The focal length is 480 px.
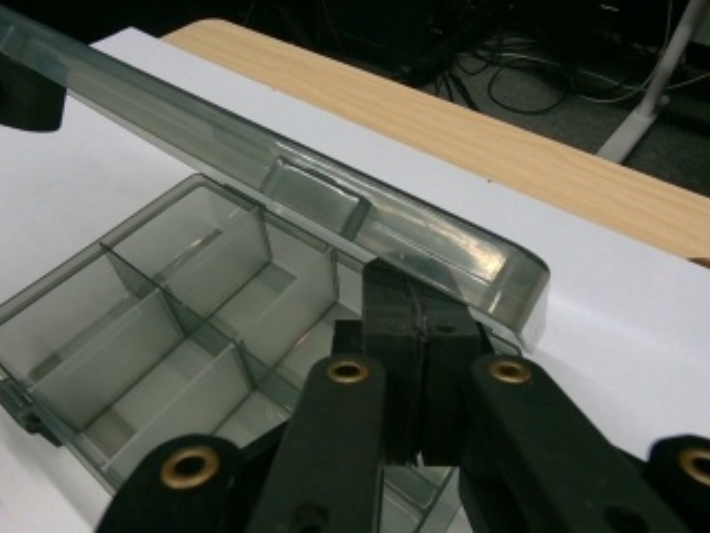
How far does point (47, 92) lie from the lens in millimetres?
164

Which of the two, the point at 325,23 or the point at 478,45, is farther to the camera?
the point at 478,45

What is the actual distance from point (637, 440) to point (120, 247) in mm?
258

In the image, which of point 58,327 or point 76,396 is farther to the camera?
point 58,327

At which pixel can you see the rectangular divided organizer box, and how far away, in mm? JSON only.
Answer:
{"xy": [147, 323], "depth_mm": 218}

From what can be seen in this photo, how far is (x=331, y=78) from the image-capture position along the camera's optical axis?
44.9 cm

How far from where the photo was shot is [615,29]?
5.388 ft

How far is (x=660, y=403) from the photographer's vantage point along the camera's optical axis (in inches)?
8.51

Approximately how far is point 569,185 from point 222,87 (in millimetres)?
288

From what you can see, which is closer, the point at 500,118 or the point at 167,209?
the point at 167,209

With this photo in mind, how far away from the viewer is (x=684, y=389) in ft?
0.721

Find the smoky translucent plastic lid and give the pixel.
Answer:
(258, 167)

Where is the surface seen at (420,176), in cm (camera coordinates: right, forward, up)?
(4.4, 32.4, 6.1)

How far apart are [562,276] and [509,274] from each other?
209mm

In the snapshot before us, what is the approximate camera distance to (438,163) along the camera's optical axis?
0.333 meters

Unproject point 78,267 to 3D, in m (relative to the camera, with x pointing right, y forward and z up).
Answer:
(-0.133, 0.232, 0.000)

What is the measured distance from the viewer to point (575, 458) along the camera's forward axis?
0.053 metres

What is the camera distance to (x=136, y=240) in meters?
0.250
